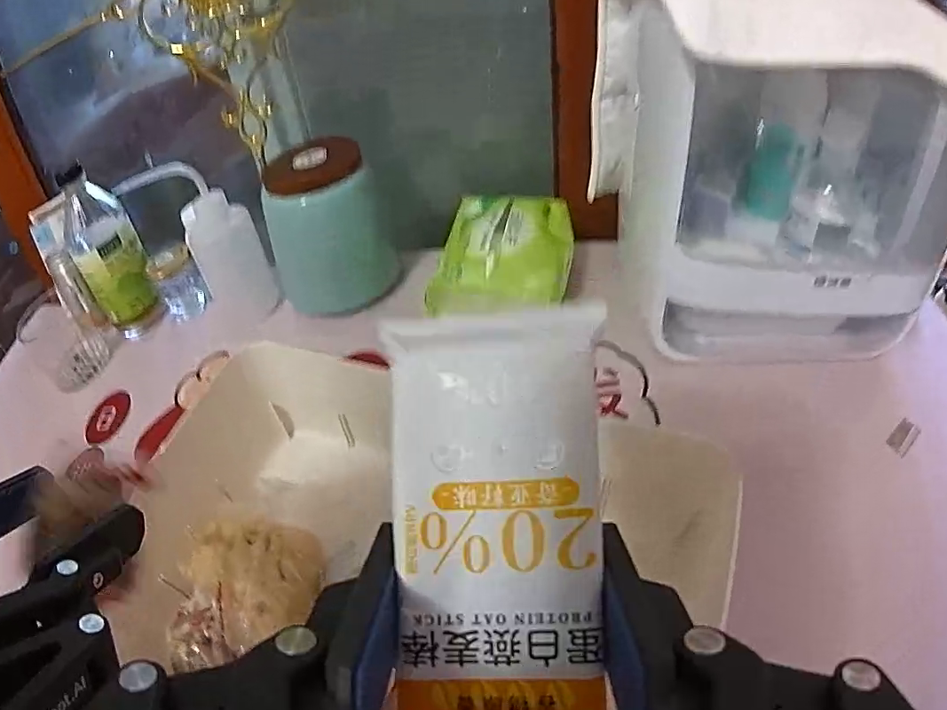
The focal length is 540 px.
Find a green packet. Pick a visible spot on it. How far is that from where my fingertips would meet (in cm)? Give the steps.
Where the fingertips would meet: pixel (500, 545), depth ≈ 12.9 cm
Green packet: pixel (506, 256), depth ≈ 39.8 cm
Ahead = object depth − fingertip depth = 39.8 − 12.9 = 26.9 cm
Right of the fingertips ≈ 0.6 cm
Down from the fingertips ≈ -14.2 cm
Straight-line distance = √(ahead² + right² + down²) = √(26.9² + 0.6² + (-14.2)²) = 30.4 cm
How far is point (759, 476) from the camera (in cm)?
34.4
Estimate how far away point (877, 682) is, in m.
0.059
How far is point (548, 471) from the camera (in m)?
0.101
